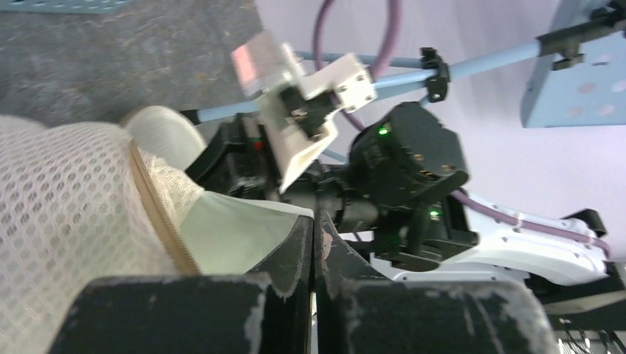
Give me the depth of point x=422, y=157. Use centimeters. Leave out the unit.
18.8
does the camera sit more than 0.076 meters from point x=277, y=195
Yes
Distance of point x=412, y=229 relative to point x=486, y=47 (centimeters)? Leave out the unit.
49.2
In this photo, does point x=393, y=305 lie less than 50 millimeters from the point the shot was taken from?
Yes
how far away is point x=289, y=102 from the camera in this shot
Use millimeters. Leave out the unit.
149
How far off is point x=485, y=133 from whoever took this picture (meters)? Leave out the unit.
0.624
